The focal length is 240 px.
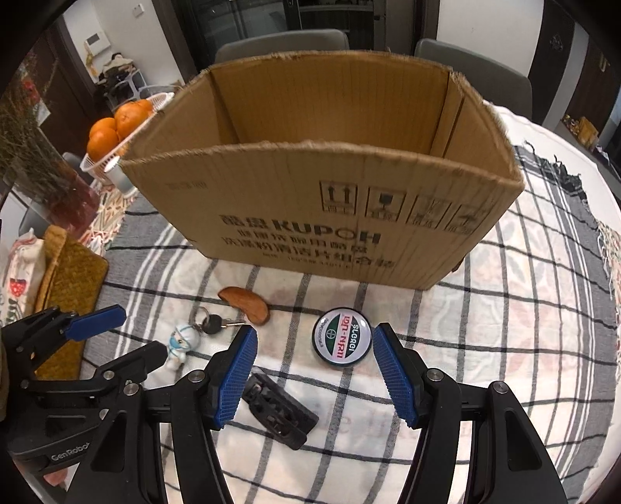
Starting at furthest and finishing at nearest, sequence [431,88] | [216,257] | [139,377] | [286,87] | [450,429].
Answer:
[216,257] → [286,87] → [431,88] → [139,377] → [450,429]

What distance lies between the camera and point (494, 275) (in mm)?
203

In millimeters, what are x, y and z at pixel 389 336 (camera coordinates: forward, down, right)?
(100, 31, 33)

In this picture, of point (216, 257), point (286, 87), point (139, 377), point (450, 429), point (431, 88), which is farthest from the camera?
point (216, 257)

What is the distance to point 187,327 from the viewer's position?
19.4 cm

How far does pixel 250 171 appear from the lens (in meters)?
0.10

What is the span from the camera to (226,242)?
7.43 inches

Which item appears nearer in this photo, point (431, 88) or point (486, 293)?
point (431, 88)

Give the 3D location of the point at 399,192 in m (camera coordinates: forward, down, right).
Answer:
(0.096, -0.033, 0.037)

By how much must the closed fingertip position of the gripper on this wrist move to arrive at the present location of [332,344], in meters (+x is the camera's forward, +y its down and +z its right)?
(0.050, 0.024, 0.013)

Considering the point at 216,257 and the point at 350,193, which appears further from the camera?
the point at 216,257

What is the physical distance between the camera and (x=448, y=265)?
14.8 cm

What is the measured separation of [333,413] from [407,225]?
0.517ft

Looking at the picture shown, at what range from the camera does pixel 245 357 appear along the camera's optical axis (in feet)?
0.31

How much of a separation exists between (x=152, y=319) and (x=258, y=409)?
0.17m

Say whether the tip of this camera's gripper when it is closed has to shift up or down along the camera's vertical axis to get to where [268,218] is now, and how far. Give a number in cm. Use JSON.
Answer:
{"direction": "up", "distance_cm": 6.6}

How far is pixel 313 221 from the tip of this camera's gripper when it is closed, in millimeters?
62

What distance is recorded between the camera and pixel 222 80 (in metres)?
0.17

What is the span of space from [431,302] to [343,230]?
12.5cm

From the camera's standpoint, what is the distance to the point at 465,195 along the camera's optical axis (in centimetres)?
8.5

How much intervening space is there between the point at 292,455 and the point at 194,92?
1.098ft

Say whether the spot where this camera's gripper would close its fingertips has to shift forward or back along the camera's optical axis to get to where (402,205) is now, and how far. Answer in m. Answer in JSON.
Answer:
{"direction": "back", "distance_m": 0.026}

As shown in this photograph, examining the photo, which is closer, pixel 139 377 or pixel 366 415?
pixel 139 377

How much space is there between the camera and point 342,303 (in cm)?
21.1

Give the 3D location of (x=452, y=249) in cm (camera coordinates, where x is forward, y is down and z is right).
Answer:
(12.7, -1.1, 8.3)

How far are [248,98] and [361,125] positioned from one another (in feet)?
0.39

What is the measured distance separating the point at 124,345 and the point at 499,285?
43.4 centimetres
